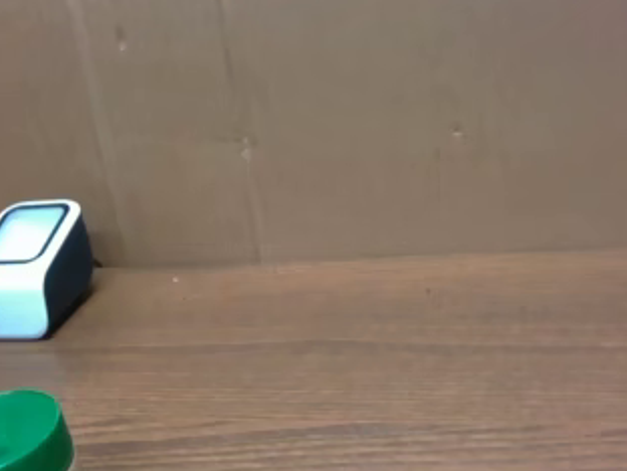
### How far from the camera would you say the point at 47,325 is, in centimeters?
55 cm.

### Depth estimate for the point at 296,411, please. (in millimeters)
423 mm.

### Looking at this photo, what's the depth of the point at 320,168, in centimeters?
62 cm.

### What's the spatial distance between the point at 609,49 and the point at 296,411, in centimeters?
38 cm.

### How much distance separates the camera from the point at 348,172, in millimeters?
619 mm.

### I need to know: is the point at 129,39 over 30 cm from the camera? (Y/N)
Y.

